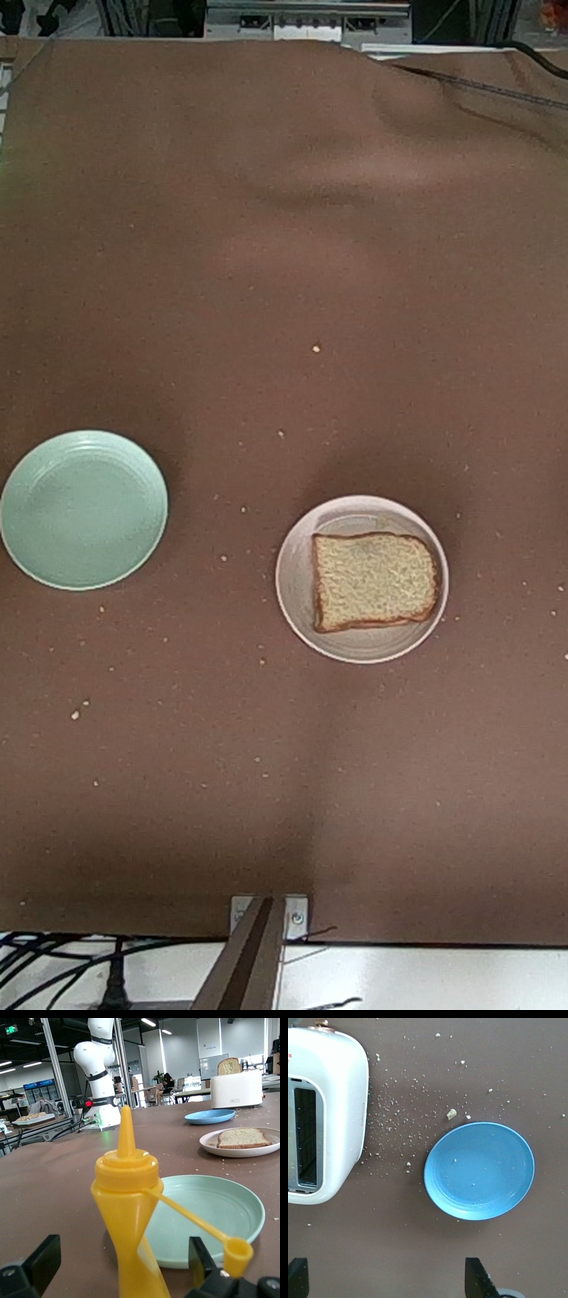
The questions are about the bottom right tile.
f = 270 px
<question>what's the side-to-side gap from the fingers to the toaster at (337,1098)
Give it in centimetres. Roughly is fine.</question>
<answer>7cm to the left</answer>
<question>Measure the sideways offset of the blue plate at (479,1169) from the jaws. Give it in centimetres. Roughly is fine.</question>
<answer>15cm to the right</answer>
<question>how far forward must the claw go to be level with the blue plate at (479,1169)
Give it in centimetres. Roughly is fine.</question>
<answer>about 34cm</answer>
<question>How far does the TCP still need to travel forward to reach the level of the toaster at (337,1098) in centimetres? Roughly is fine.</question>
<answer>about 16cm</answer>
